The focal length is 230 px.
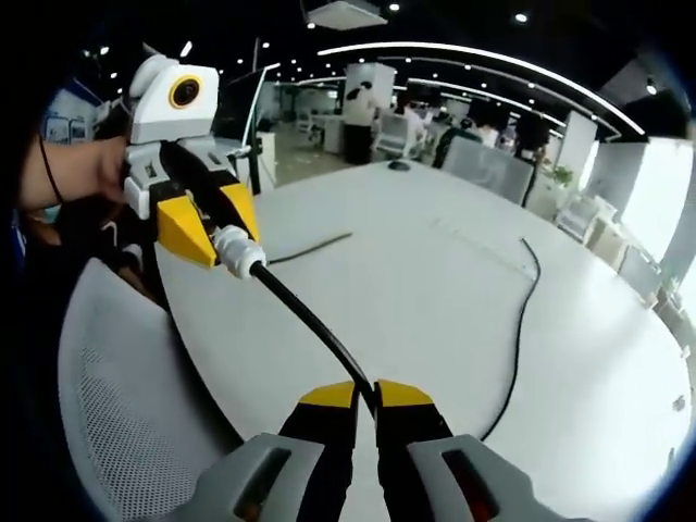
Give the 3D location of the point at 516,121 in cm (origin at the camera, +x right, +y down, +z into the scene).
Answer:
(211.4, -200.7, 205.6)

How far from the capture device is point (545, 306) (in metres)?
0.365

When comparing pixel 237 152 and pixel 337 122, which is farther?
pixel 337 122

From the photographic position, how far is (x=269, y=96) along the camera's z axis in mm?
3774

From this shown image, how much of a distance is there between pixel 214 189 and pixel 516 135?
11.342 ft

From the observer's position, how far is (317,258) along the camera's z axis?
1.348 ft

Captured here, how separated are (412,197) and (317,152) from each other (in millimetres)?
3765

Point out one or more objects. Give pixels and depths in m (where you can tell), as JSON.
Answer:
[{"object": "gland", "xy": [237, 253], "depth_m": 0.103}, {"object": "cable", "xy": [317, 327]}]

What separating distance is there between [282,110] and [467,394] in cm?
587.0

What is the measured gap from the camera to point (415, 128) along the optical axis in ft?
8.214

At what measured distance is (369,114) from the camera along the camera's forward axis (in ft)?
9.156

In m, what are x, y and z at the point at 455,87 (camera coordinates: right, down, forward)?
(2.006, -3.815, 3.348)

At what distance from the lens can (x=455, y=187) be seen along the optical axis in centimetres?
84.8

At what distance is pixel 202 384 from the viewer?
21.7 cm

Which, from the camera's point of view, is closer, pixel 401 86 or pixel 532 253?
pixel 532 253

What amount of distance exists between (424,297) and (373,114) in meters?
3.359

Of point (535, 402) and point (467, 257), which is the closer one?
point (535, 402)

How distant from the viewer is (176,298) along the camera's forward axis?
0.977 feet
